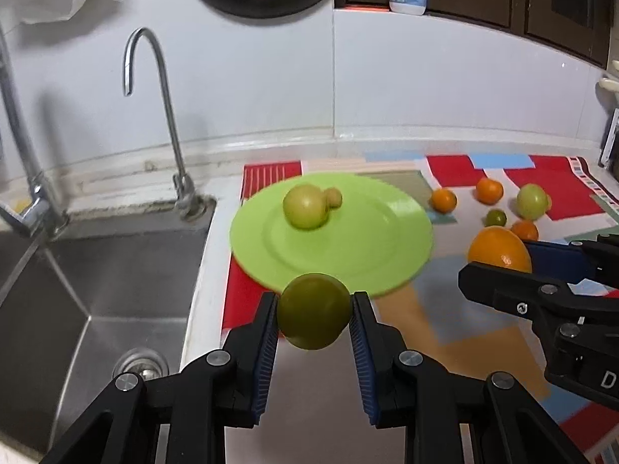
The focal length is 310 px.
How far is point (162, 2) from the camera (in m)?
0.319
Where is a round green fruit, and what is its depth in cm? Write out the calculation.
Location: (314, 311)
Endpoints: (277, 312), (351, 312)
Apparent span = 351 - 277 = 74 px
Actual span ≈ 2.7 cm
Depth = focal length · actual span / apparent span = 310 · 2.7 / 74 = 11.3 cm
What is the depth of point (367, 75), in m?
0.428
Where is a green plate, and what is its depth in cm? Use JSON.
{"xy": [368, 252], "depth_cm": 31.8}
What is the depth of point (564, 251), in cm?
11.3
